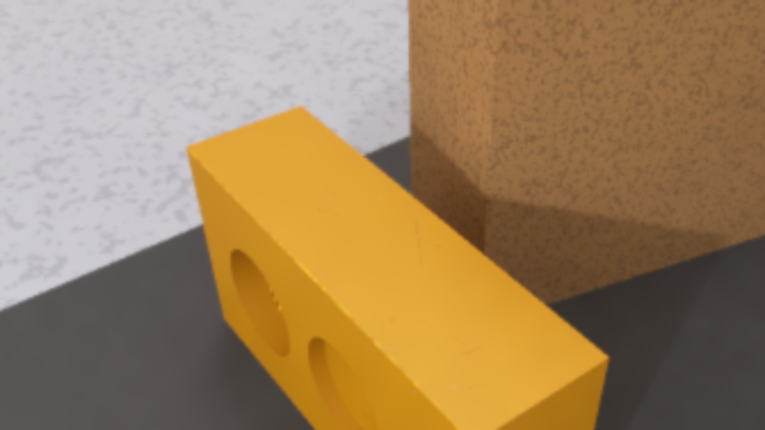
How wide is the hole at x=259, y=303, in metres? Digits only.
0.036
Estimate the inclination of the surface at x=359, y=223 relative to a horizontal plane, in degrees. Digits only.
0
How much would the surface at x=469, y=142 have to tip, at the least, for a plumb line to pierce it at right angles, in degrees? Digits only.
90
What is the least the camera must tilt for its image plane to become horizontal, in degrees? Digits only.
52
